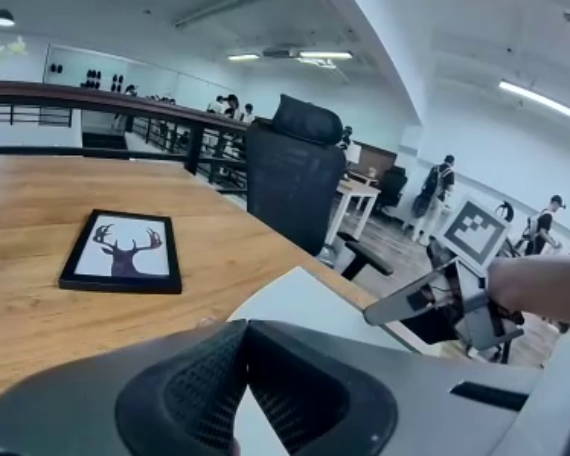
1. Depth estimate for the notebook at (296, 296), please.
approximately 14.6 in
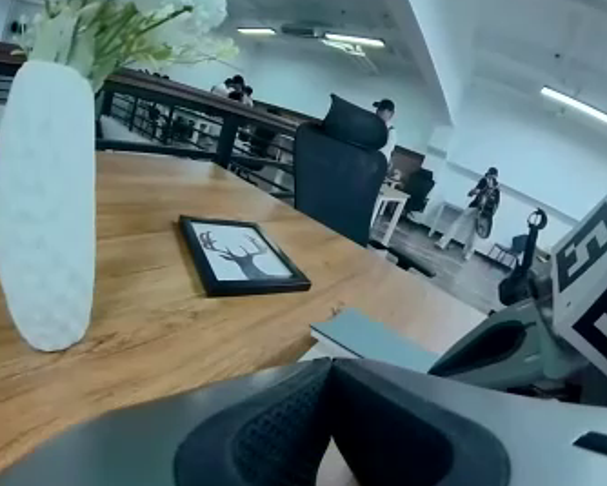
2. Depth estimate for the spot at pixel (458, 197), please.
approximately 188.2 in
